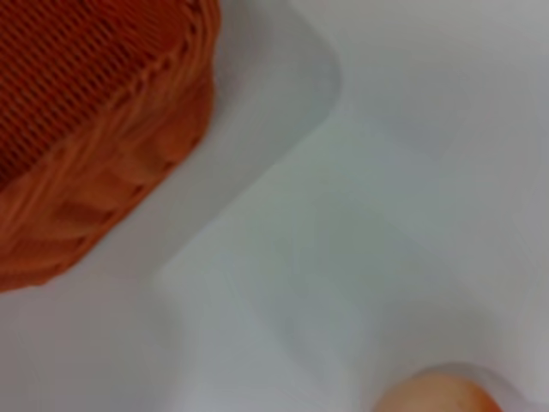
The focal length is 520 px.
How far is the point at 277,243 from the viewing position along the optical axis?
0.234m

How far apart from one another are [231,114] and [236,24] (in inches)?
1.94

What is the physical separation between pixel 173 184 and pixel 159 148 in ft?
0.130

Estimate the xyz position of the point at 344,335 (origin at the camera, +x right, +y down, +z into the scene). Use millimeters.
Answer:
(27, 54, 220)

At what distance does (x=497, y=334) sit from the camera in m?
0.208

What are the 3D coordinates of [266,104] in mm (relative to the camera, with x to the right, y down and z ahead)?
(-7, -50, 252)

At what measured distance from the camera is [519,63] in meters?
0.233

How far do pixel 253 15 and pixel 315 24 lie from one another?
0.108 feet

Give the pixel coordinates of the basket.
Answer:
(87, 129)

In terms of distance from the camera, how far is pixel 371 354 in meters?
0.217

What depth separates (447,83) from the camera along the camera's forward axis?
23.5cm

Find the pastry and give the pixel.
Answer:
(437,396)

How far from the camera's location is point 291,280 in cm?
22.9

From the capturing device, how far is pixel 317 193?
0.771 ft

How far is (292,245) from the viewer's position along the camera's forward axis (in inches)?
9.13

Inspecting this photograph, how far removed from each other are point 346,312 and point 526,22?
155mm
